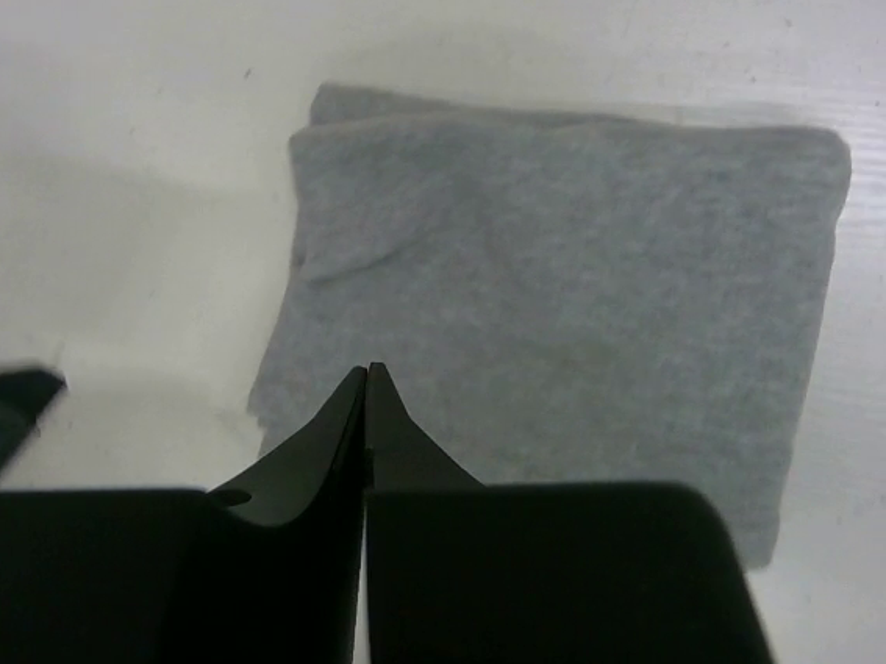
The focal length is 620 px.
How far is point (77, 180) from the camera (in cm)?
35.7
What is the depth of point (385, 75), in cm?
28.7
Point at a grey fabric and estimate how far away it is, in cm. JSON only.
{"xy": [585, 292], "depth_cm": 25.8}
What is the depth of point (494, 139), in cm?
25.7
